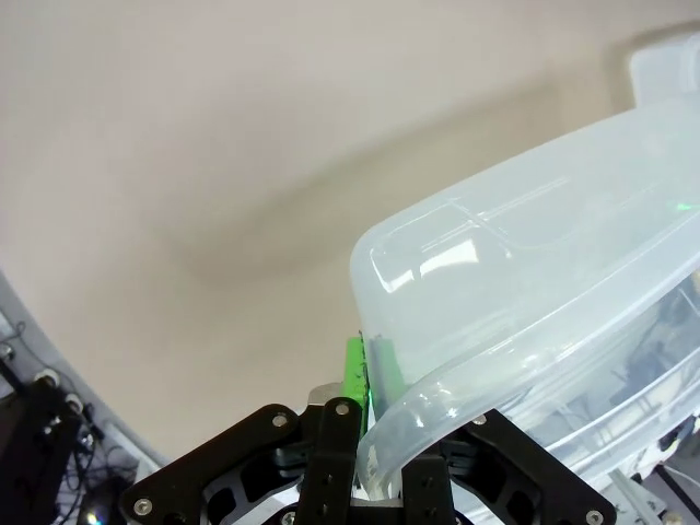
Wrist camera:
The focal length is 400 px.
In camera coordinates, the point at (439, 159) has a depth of 32.6cm.
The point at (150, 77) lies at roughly 25.1cm from the camera.
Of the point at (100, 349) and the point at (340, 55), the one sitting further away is the point at (100, 349).
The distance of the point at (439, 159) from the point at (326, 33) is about 14.1cm.
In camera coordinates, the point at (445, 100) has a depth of 30.6cm.
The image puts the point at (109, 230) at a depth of 28.9cm.
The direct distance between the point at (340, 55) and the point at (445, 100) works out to 9.5cm.
